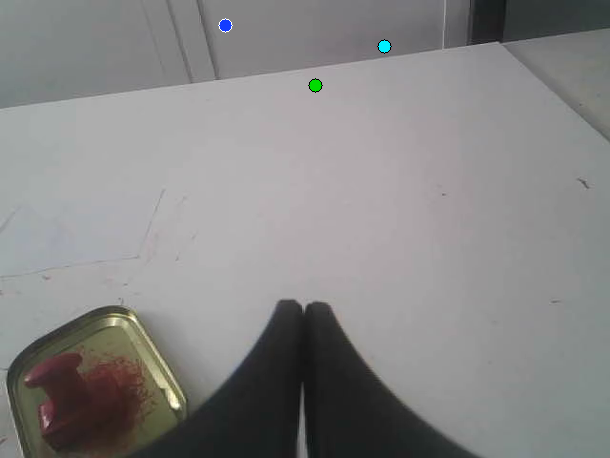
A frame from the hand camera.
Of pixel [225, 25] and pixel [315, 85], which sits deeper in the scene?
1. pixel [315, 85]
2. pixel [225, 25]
2.
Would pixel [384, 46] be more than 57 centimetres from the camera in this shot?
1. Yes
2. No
1.
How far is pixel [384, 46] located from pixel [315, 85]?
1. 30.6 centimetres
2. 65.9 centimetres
1.
